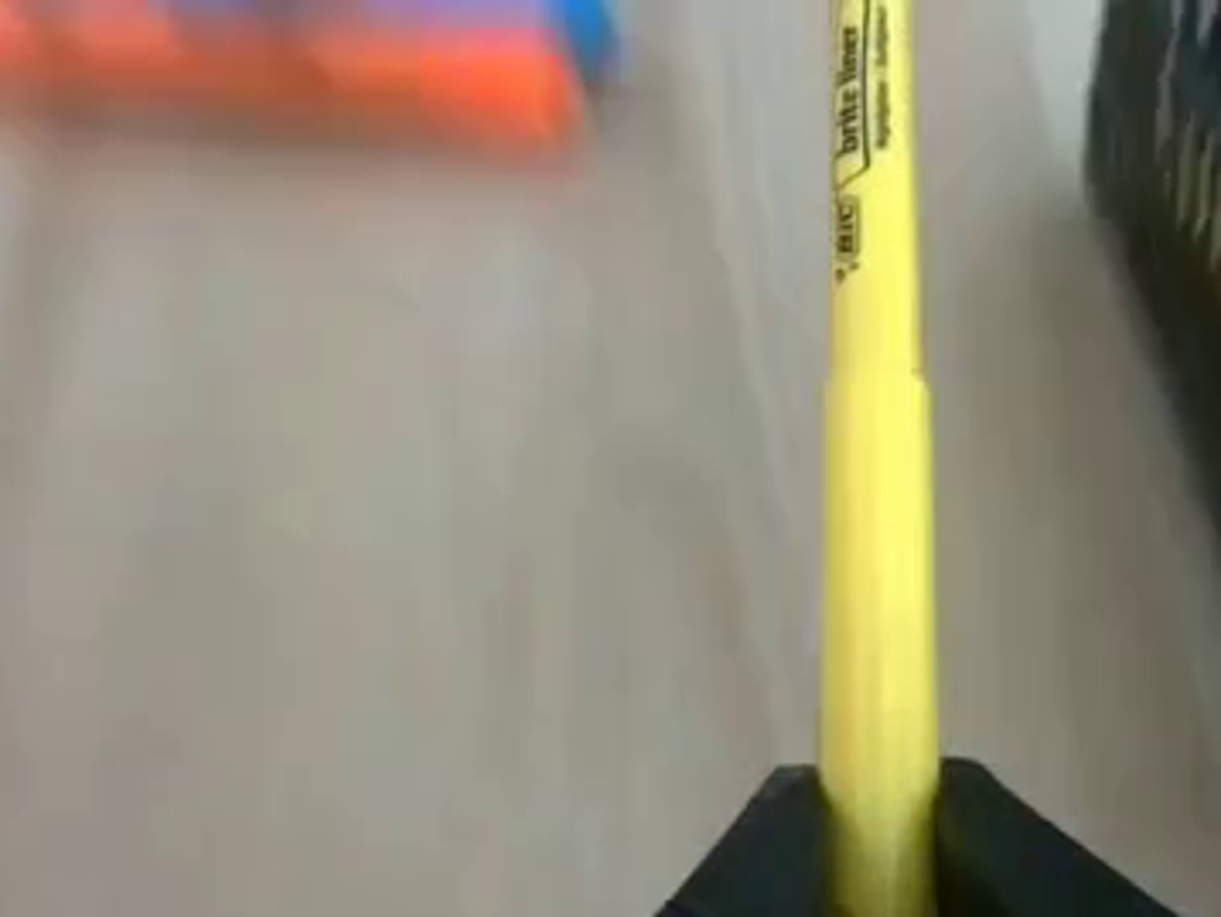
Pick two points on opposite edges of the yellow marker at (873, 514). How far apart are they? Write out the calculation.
Real size: about 1.0 cm
Endpoints: (827, 514), (929, 514)
Size in the image = 929 - 827 = 102 px
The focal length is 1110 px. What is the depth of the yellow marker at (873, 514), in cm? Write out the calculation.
Distance = focal length * real size / size in the image = 1110 * 1.0 / 102 = 10.9 cm
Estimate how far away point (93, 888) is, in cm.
14.3
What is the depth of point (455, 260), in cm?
19.4
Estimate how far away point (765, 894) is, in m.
0.07
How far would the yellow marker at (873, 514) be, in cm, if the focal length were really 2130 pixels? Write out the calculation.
Distance = focal length * real size / size in the image = 2130 * 1.0 / 102 = 20.9 cm
